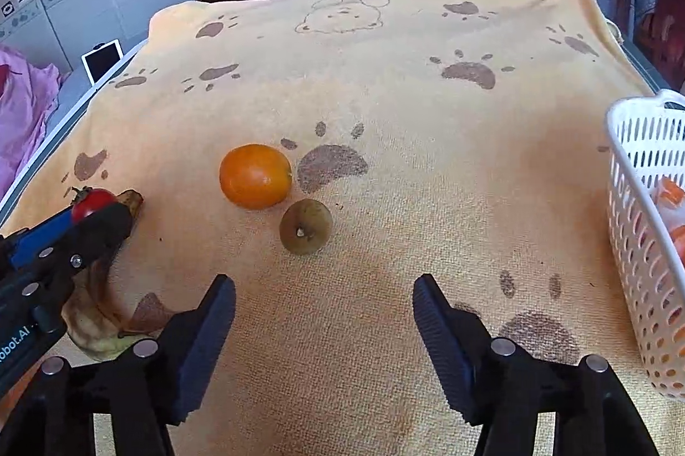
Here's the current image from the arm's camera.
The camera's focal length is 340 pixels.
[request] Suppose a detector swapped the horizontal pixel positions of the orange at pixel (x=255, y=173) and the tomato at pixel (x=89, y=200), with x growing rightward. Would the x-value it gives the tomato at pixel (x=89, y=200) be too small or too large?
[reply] too large
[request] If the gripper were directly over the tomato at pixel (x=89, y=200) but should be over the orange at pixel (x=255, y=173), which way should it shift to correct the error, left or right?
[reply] right
